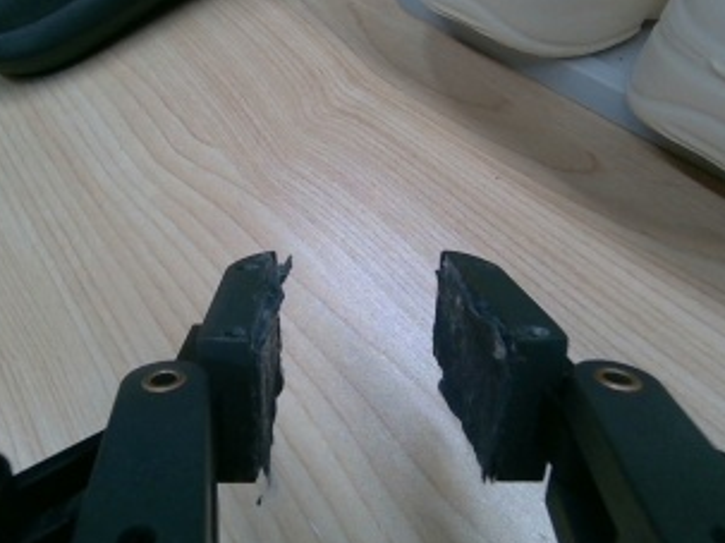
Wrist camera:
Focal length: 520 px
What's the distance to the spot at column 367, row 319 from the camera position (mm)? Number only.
161
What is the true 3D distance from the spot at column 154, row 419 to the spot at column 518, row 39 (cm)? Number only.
17.1
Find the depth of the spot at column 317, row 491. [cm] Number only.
13.7
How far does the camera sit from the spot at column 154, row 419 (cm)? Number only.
6.1
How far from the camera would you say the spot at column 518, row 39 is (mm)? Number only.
179
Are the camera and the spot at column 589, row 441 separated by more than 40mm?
Yes.
